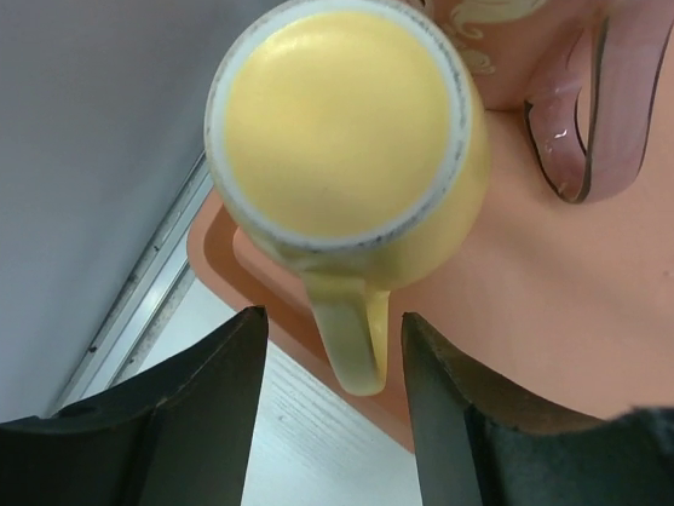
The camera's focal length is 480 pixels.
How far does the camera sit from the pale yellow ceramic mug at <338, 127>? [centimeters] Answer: 9.7 cm
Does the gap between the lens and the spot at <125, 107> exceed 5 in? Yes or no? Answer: yes
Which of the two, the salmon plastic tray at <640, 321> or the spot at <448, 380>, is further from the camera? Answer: the salmon plastic tray at <640, 321>
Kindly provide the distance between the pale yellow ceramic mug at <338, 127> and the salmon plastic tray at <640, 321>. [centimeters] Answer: 16.4 cm
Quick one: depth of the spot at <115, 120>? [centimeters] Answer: 20.3 cm
